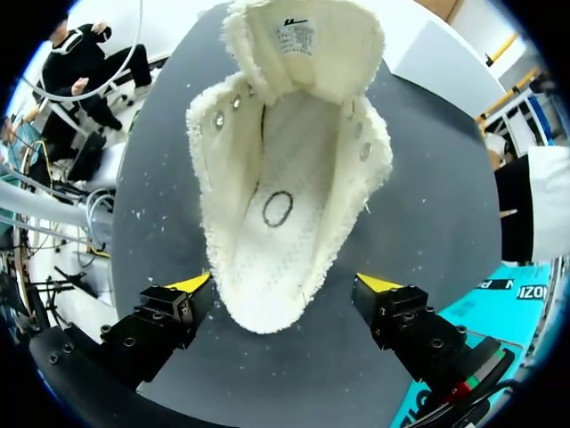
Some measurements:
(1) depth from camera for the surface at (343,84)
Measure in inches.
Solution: From where the picture was taken, the surface at (343,84) is about 4 inches away.
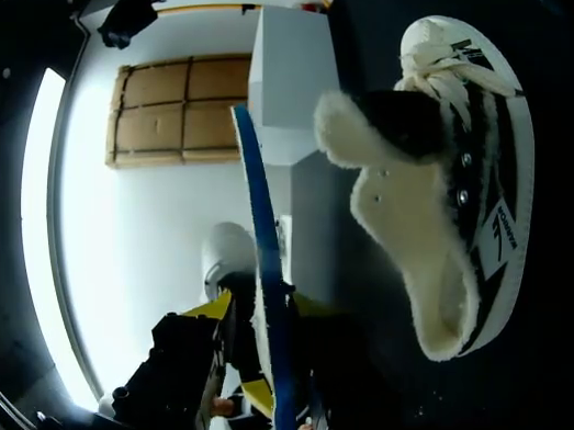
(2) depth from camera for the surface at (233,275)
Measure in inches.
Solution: From where the picture was taken, the surface at (233,275) is about 11 inches away.
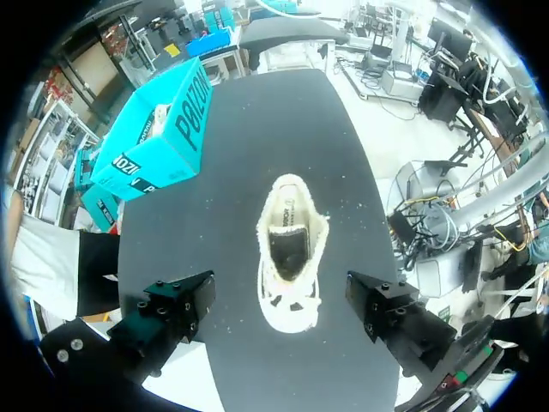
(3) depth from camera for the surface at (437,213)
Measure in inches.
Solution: From where the picture was taken, the surface at (437,213) is about 28 inches away.
